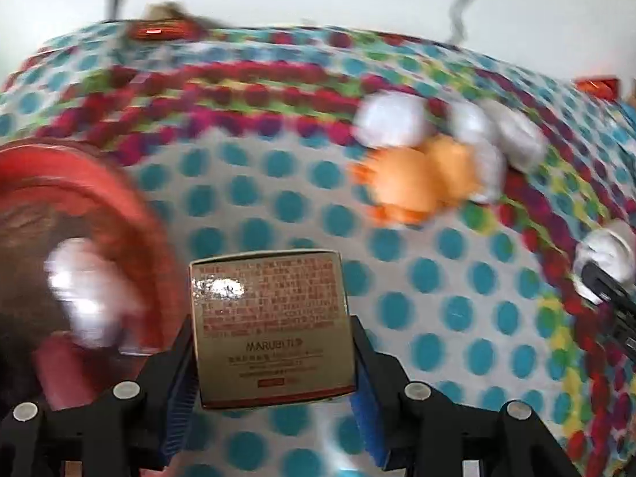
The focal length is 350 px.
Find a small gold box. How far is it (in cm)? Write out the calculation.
Pixel: (271, 325)
Endpoints: (193, 336), (351, 320)
Size in pixels = √((351 − 193)² + (336 − 320)²) = 159 px
Actual size ≈ 4.4 cm
Depth = focal length × actual size ÷ size in pixels = 350 × 4.4 ÷ 159 = 9.7 cm
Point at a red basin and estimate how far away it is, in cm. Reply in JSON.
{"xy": [7, 187], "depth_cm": 25.2}
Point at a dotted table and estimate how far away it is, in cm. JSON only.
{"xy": [449, 308], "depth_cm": 20.8}
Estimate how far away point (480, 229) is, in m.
0.231
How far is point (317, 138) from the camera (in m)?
0.268
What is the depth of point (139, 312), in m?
0.187
